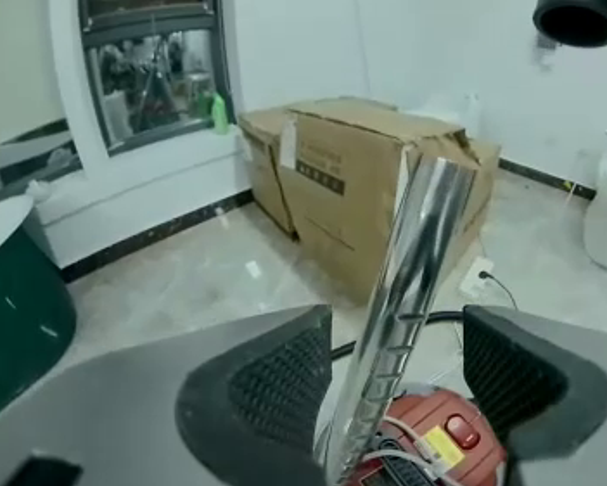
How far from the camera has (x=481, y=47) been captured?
1.161m

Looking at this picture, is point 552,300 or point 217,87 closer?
point 552,300

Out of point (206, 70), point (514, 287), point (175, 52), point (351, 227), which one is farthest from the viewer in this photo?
point (206, 70)

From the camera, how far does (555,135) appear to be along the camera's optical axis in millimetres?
1054

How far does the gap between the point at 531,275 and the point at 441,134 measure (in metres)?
0.819

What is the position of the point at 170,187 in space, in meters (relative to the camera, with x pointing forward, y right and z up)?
(1.371, -0.697, 0.255)

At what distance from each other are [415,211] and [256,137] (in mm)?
1111

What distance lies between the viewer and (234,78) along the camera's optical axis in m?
1.304

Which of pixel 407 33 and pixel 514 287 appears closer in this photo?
pixel 514 287

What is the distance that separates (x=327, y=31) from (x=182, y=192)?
3.975 ft

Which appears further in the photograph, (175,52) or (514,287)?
(175,52)

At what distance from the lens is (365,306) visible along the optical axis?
0.981 m

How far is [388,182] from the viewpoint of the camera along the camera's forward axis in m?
0.552

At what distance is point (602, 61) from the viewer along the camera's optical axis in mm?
573

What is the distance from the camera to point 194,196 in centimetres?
146.0

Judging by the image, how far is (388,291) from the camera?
11.5 cm

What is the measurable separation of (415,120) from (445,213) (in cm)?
69.4

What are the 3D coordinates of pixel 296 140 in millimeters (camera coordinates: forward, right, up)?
(817, -34, 321)

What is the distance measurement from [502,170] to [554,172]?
40.0 cm

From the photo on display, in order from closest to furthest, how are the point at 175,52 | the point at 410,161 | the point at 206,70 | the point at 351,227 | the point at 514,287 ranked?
the point at 410,161 → the point at 351,227 → the point at 514,287 → the point at 175,52 → the point at 206,70

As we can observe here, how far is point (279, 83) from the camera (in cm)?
130.7

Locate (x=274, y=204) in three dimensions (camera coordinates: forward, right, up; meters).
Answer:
(1.280, -0.142, 0.176)

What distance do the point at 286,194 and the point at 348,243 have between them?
36.1cm
